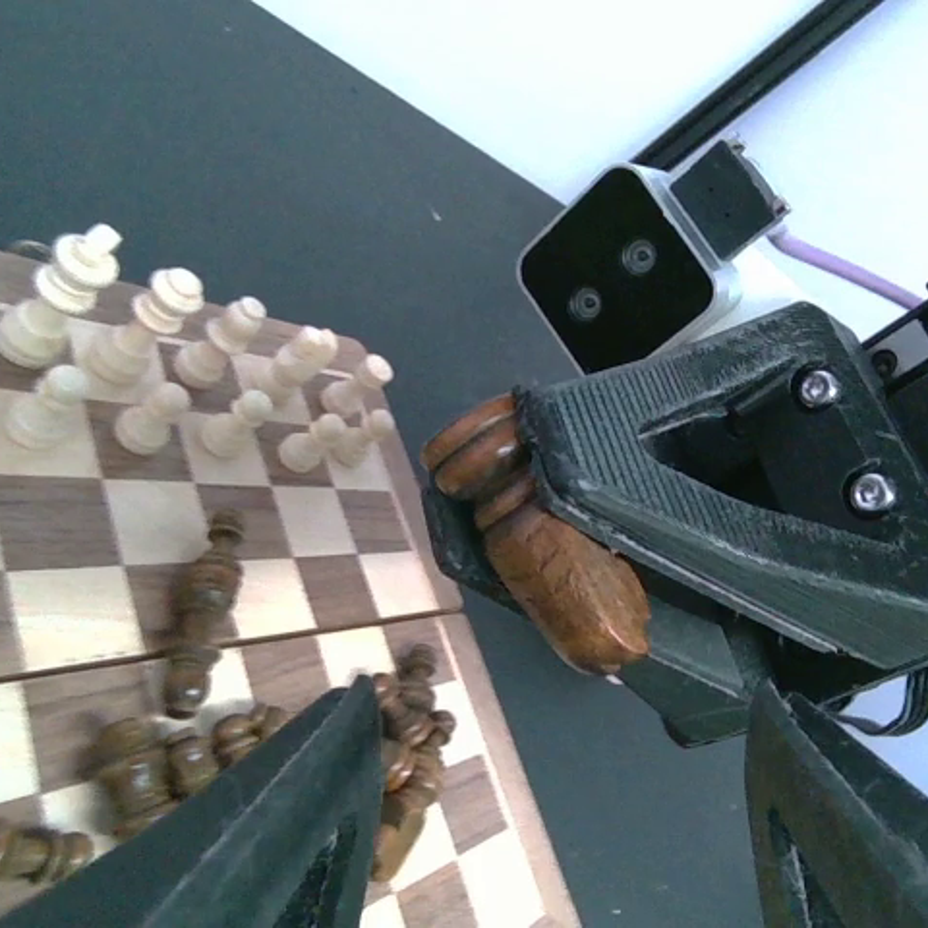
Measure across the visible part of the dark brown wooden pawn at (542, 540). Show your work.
True size ≈ 3.7 cm
Endpoints: (458, 419), (627, 662)
Size in pixels = √((627 − 458)² + (662 − 419)²) = 296 px
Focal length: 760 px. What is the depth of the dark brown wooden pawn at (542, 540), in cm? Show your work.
Depth = focal length × true size ÷ size in pixels = 760 × 3.7 ÷ 296 = 9.5 cm
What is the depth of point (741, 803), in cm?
49.2
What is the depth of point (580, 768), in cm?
38.3
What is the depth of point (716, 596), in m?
0.107
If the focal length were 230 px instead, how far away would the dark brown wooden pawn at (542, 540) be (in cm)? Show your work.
Depth = focal length × true size ÷ size in pixels = 230 × 3.7 ÷ 296 = 2.9 cm
